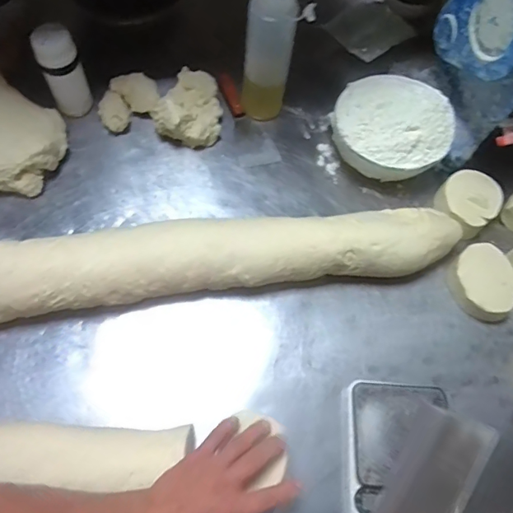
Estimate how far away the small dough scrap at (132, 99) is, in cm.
83.4
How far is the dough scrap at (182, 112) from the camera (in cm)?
81.4
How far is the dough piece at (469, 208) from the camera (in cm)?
76.0
